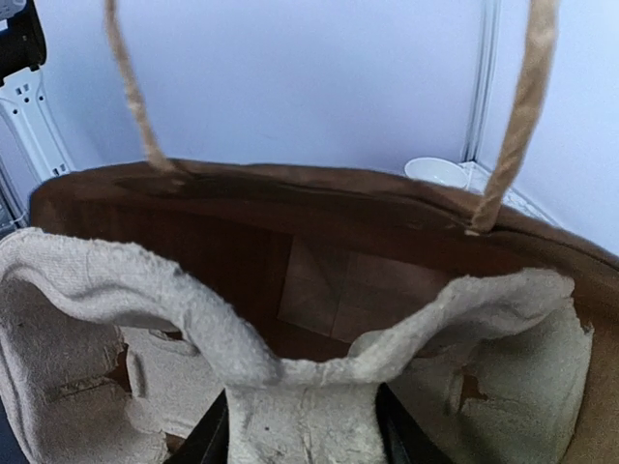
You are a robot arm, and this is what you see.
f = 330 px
Is pixel (130,122) at a shallower depth than pixel (341,152)? Yes or no? Yes
Is pixel (435,102) at a shallower depth than pixel (557,147)? Yes or no? No
what depth is pixel (430,45) at
In cm, please. No need to be exact. 58 cm.
